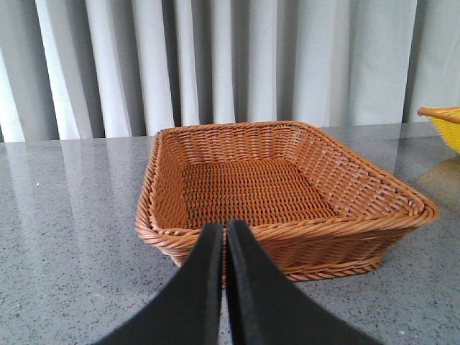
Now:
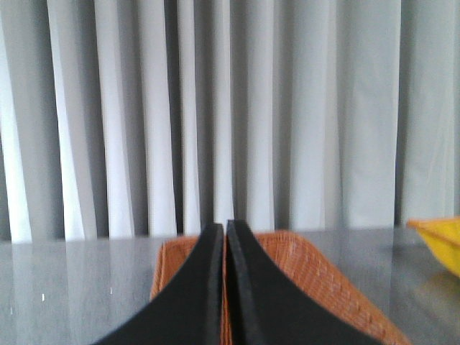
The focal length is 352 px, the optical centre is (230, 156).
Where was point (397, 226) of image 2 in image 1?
[404, 122]
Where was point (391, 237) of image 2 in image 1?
[398, 130]
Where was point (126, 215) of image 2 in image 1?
[120, 113]
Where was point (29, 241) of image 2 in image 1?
[22, 139]
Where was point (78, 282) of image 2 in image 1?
[74, 171]
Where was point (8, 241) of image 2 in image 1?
[2, 142]
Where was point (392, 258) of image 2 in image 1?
[399, 147]
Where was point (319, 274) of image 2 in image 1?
[325, 152]
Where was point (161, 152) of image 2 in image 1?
[153, 41]
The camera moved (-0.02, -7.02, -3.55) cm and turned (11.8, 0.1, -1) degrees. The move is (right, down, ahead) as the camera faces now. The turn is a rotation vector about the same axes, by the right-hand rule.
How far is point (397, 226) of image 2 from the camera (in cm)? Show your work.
Match in image 1: (404, 122)
Lens distortion: small
Corrected for the turn = (404, 122) rotated by (-11.8, -0.1, 1) degrees = (404, 198)
Disparity in y = 198 - 226 = -28 px
Pixels from centre = 198 - 156 = 42 px
Depth = (focal length · move down - pixels from centre · move ahead) / disparity = (352 · (-7.02) - 42 · (-3.55)) / (-28) = (-2471.04 - (-149.1)) / (-28) = -2321.94 / (-28) = 82.9 cm
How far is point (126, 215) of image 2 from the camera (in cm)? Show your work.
Match in image 1: (120, 113)
Lens distortion: small
Corrected for the turn = (120, 113) rotated by (-11.8, -0.1, 1) degrees = (120, 184)
Disparity in y = 184 - 215 = -31 px
Pixels from centre = 184 - 156 = 28 px
Depth = (focal length · move down - pixels from centre · move ahead) / disparity = (352 · (-7.02) - 28 · (-3.55)) / (-31) = (-2471.04 - (-99.4)) / (-31) = -2371.64 / (-31) = 76.5 cm
